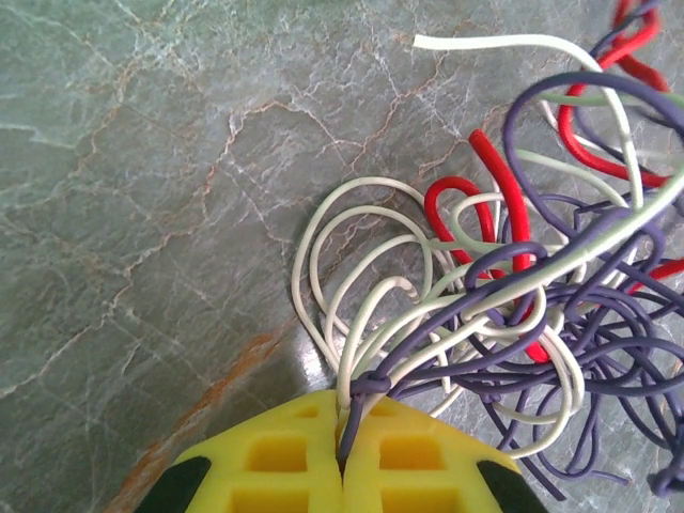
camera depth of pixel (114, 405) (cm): 8.3
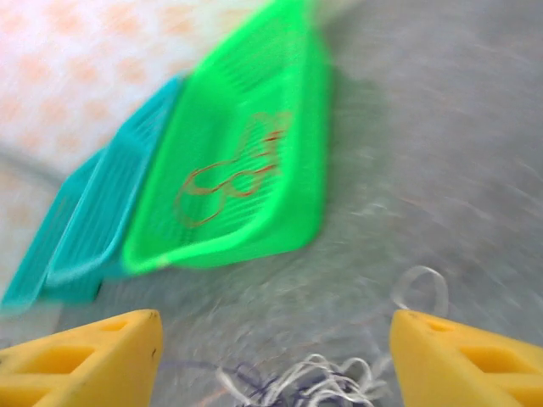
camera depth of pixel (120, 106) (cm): 68.4
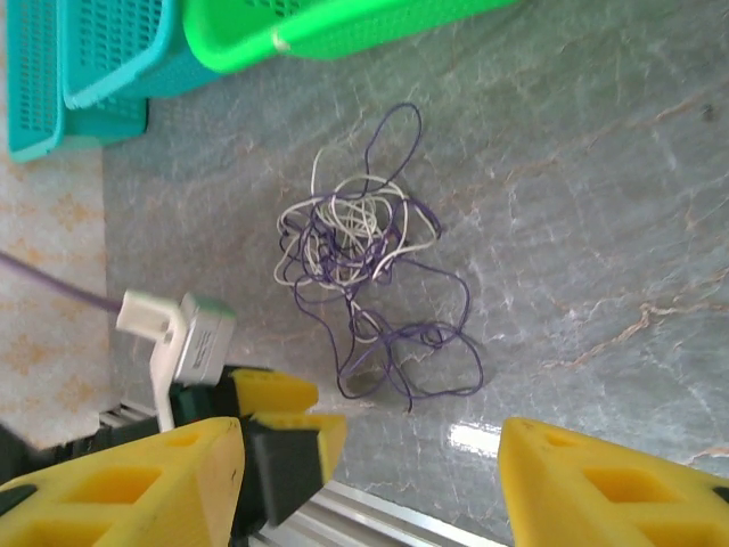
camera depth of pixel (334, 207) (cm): 33.9
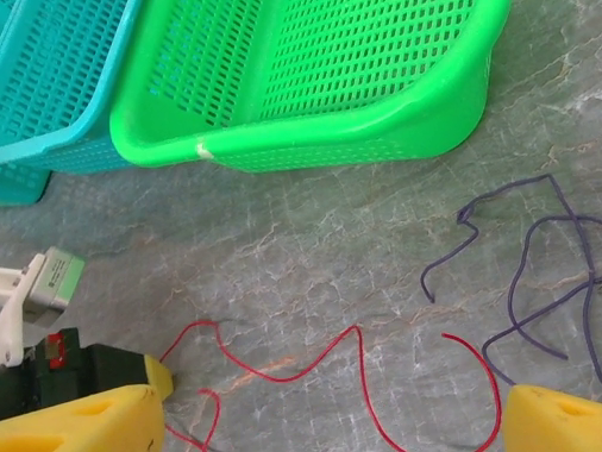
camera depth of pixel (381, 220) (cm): 28.6
